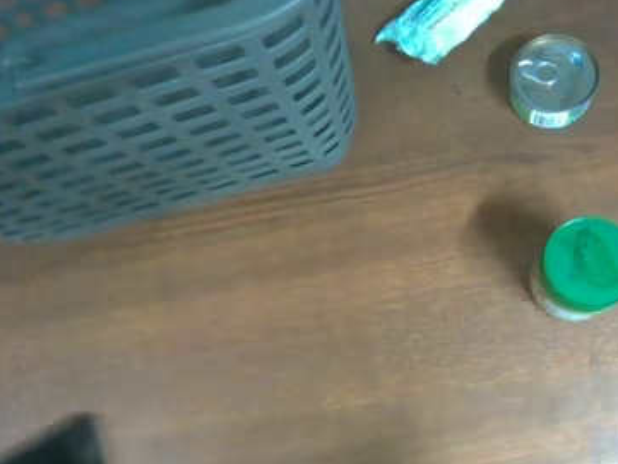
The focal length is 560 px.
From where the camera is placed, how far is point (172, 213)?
54.7 centimetres

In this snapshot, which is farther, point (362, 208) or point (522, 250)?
point (362, 208)

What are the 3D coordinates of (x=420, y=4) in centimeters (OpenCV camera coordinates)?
(10.5, -21.4, 51.5)

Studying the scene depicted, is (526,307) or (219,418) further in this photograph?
(219,418)

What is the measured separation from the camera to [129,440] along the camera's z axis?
50.6cm

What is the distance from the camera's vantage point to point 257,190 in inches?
21.11

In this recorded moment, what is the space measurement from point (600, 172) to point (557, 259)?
140 millimetres

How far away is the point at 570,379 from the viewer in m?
0.425

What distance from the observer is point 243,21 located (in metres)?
0.243

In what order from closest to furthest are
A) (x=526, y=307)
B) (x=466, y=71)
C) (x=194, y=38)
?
1. (x=194, y=38)
2. (x=526, y=307)
3. (x=466, y=71)

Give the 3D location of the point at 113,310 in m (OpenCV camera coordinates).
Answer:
(-0.179, 0.074, 0.542)

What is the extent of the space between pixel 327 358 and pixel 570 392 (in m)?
0.202

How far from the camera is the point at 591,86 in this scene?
0.448 meters

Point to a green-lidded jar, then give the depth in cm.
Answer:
(588,266), 36.5 cm

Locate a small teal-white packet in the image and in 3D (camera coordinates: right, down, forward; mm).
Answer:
[449, 9], at (129, -203, 496)

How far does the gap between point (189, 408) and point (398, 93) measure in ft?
1.131

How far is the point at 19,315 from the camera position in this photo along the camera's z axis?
56.5 centimetres

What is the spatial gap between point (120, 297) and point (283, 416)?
0.634 feet

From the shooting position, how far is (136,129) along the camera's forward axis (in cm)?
34.8
